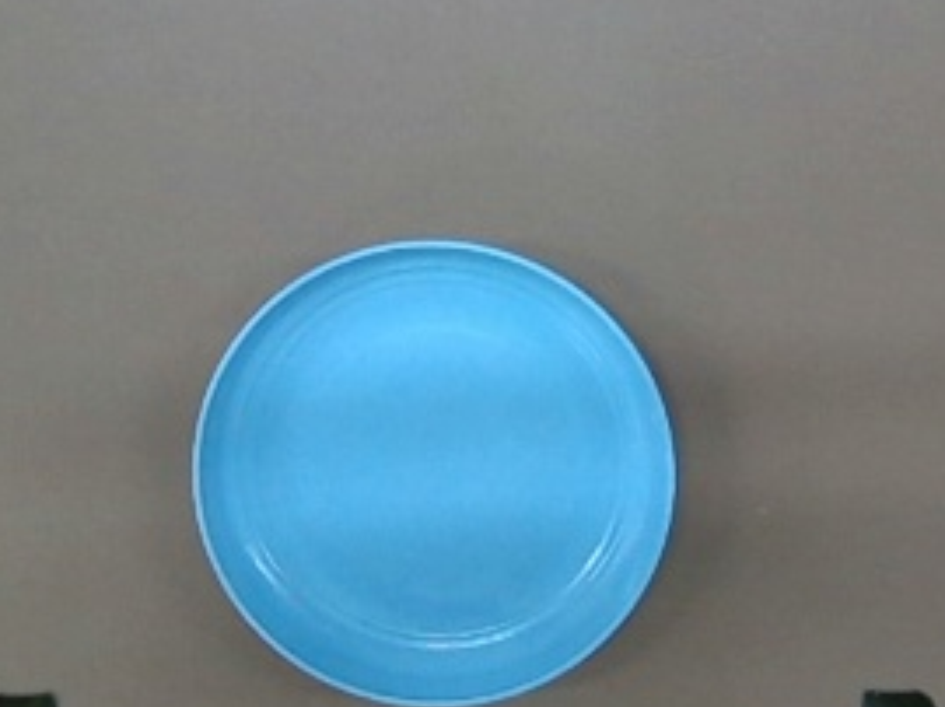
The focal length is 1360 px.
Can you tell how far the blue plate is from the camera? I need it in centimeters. 57.4
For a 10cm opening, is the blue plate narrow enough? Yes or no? No.
